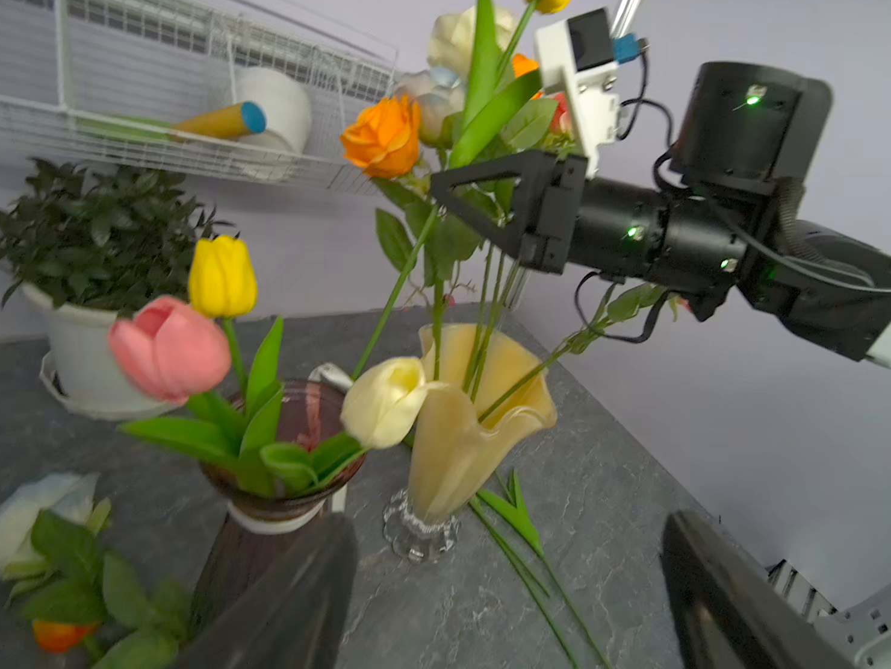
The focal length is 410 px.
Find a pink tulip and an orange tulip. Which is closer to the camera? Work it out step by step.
Pink tulip: pixel (170, 346), depth ≈ 16.6 cm
Orange tulip: pixel (383, 145), depth ≈ 32.3 cm
Compare the depths: 16.6 < 32.3
Closer to the camera: pink tulip
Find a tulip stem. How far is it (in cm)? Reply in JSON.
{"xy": [427, 228], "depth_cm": 34.6}
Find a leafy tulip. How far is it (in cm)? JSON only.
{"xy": [222, 278], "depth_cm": 23.1}
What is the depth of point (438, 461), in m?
0.378
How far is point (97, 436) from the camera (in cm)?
42.3
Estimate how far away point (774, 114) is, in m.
0.206
